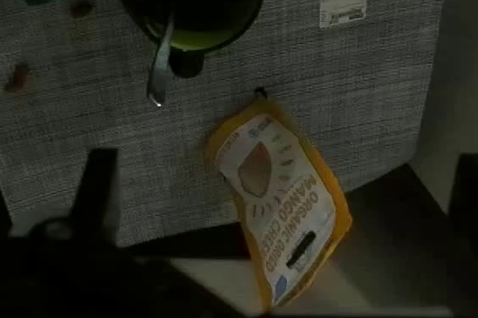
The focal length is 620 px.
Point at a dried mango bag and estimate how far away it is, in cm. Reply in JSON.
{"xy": [285, 206], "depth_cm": 52.8}
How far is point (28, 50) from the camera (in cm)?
52.5
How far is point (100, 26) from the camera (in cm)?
52.4
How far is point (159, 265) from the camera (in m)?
0.098
